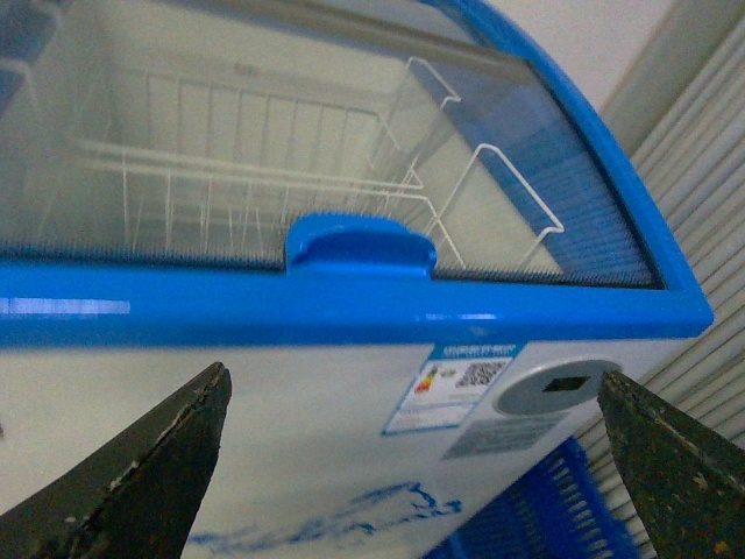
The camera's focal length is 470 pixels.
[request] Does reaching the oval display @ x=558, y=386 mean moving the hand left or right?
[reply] It's right for the oval display @ x=558, y=386.
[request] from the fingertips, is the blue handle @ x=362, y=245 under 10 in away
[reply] Yep.
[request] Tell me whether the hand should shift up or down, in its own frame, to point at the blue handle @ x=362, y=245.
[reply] Move the gripper down.
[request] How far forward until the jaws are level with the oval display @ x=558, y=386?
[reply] 173 mm ahead.
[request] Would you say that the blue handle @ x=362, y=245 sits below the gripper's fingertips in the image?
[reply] Nope.
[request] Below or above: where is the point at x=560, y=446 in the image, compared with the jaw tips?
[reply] The point at x=560, y=446 appears below the jaw tips in the image.
